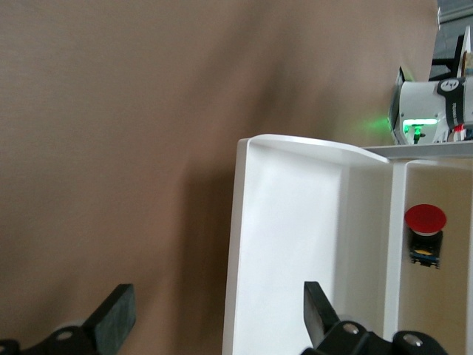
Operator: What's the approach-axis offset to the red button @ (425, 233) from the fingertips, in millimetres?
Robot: 131 mm
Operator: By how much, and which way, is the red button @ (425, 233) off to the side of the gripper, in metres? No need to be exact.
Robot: right 0.20 m
